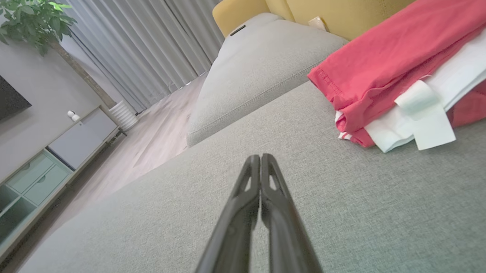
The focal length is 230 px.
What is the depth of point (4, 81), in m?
2.149
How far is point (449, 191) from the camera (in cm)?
14.9
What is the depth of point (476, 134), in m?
0.167
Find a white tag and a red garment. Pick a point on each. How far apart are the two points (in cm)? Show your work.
White tag: pixel (417, 102), depth ≈ 18.1 cm
Red garment: pixel (399, 52), depth ≈ 21.4 cm
Difference across the image ≈ 5.4 cm
Depth difference = 21.4 − 18.1 = 3.3 cm
Straight-line distance = √(difference across the image² + depth difference²) = √(5.4² + 3.3²) = 6.3 cm
